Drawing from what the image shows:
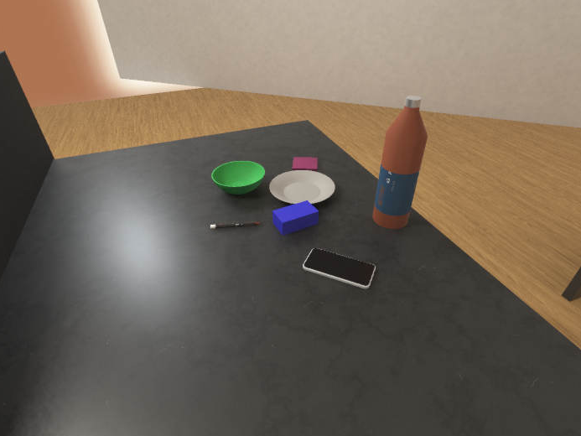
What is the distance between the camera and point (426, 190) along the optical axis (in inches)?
101.03

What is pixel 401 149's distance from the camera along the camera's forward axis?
72.4cm

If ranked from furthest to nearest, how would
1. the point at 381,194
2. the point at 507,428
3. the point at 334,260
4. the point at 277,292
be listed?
the point at 381,194, the point at 334,260, the point at 277,292, the point at 507,428

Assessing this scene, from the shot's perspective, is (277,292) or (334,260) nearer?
(277,292)

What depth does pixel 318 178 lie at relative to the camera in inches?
40.38

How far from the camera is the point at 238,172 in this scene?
3.444 ft

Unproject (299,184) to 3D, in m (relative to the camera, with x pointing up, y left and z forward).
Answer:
(0.104, -0.028, 1.021)

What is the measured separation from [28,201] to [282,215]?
718 millimetres

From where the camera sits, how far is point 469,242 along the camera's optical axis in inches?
82.11

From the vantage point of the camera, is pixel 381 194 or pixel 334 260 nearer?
pixel 334 260

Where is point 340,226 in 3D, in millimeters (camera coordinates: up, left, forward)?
(-21, -127, 858)

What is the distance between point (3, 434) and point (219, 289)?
37.5 centimetres

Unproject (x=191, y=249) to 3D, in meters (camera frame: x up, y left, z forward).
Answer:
(-0.073, 0.233, 0.795)

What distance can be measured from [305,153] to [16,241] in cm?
86.6

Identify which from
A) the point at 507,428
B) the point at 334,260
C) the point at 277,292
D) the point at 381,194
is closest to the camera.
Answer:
the point at 507,428

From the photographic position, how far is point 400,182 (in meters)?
0.77

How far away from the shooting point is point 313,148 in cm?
122.7

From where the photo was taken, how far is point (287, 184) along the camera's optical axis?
101.7 cm

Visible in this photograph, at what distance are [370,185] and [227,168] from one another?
17.31 inches

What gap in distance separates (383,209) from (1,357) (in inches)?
31.85

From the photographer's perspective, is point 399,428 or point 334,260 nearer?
point 399,428

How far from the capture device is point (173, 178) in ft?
3.50

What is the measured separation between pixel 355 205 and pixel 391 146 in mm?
237
